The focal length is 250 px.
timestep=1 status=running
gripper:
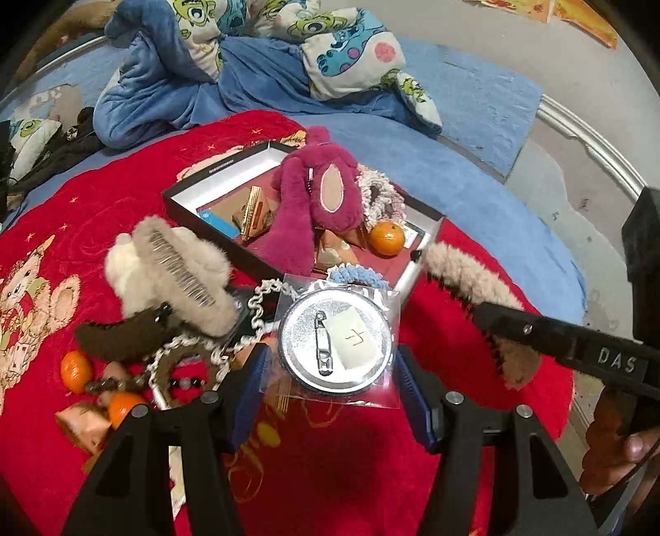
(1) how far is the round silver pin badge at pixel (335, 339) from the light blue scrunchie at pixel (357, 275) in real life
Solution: 0.135 meters
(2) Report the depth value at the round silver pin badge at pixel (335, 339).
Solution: 0.106 meters
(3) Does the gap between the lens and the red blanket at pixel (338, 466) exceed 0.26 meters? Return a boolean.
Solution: False
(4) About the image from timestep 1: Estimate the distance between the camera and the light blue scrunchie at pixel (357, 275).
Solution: 0.236 meters
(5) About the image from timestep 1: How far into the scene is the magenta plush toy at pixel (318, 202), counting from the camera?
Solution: 0.235 meters
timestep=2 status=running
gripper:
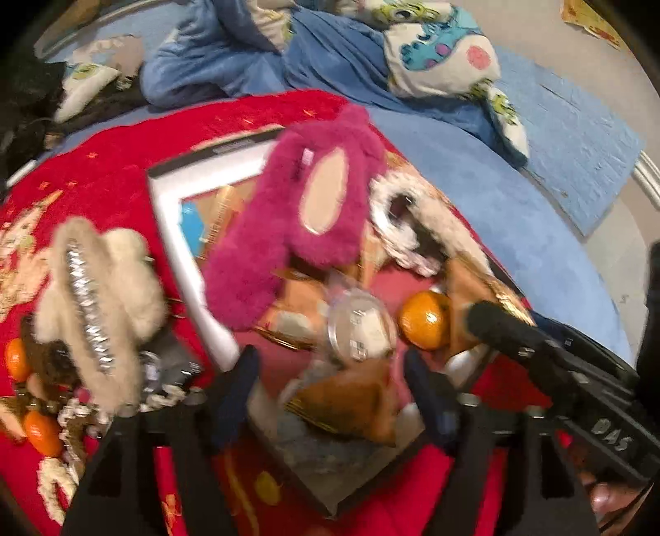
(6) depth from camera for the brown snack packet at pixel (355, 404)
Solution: 0.093 meters
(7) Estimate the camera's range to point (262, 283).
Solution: 0.144 meters
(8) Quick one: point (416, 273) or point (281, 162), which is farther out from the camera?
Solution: Point (416, 273)
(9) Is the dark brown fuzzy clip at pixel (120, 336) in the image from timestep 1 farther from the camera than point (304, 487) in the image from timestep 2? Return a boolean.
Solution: True
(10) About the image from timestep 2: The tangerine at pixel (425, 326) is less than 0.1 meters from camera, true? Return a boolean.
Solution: False
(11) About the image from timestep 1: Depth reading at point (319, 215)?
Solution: 0.230 meters
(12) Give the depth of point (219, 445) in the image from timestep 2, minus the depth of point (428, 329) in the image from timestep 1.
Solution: -0.176 meters
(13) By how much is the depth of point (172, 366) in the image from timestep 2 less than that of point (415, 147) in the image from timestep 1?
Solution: 0.472 meters
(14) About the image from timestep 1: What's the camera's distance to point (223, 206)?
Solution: 0.301 meters
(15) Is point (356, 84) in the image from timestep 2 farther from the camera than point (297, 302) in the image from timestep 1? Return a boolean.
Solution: True
